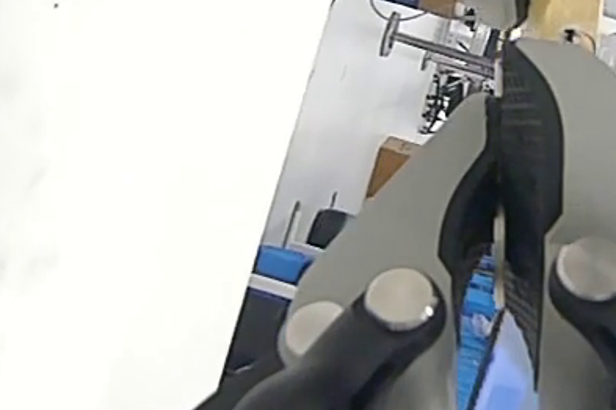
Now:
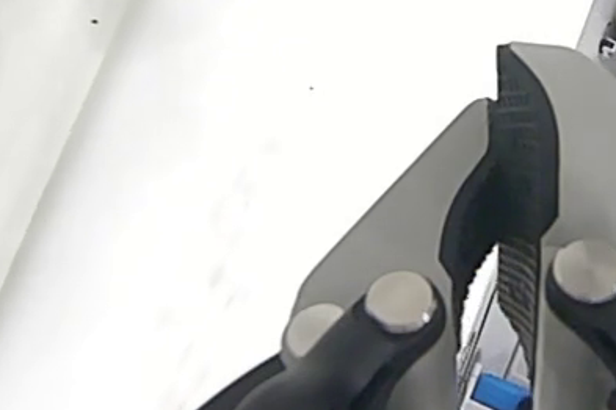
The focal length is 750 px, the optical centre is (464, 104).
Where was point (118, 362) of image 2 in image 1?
out of view
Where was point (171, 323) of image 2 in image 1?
out of view
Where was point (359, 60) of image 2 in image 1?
out of view
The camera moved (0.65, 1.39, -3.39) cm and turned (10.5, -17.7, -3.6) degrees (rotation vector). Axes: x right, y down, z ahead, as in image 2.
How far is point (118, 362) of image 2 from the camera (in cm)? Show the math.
Same point in image 1: out of view, so can't triangulate
Depth by eye ~ 24.1 cm
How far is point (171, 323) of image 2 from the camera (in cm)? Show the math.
Same point in image 1: out of view, so can't triangulate
Depth by eye ~ 25.8 cm
